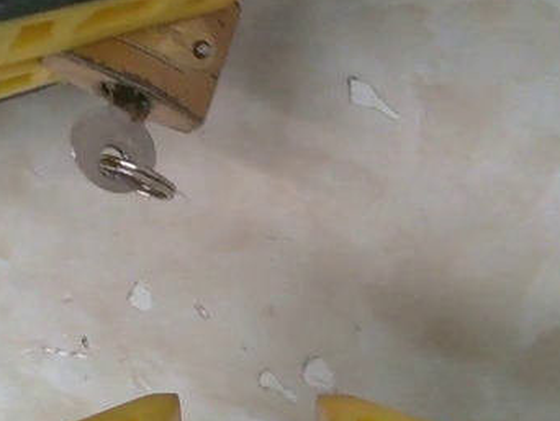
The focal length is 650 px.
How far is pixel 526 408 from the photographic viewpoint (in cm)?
15.0

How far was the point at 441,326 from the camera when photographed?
0.509ft

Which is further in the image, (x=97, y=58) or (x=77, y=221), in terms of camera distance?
(x=77, y=221)

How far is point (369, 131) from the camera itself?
169mm

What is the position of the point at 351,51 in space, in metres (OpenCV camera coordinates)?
(0.019, -0.043, 0.175)

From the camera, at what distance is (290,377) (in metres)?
0.15

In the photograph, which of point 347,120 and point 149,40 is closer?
point 149,40

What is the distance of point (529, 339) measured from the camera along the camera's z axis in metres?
0.15

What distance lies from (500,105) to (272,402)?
0.09m

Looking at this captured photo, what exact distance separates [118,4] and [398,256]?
0.318 feet

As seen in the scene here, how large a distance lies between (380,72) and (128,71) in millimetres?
86

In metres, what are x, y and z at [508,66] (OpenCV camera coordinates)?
(0.060, -0.038, 0.171)

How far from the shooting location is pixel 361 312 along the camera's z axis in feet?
0.52

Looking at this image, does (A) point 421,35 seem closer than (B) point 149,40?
No

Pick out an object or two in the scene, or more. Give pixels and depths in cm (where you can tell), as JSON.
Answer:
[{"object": "padlock", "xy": [159, 71], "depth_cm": 11.0}, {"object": "key", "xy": [115, 149]}]

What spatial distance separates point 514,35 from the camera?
0.568ft

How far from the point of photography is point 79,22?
0.09m

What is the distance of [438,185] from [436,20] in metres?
0.05
